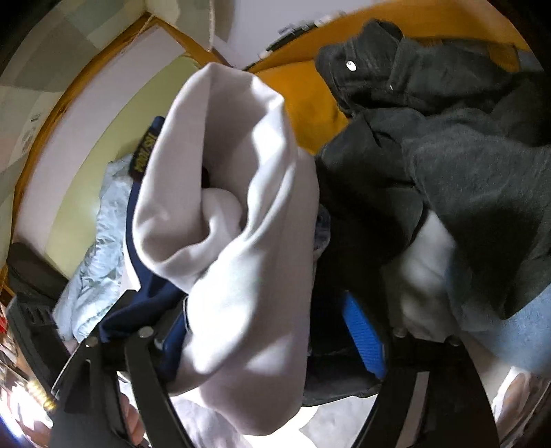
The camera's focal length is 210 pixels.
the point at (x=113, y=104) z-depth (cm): 65.9
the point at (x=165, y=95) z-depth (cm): 76.2
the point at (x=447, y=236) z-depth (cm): 17.0
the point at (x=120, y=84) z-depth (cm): 62.6
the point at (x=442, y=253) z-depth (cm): 16.6
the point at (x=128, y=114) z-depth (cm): 72.1
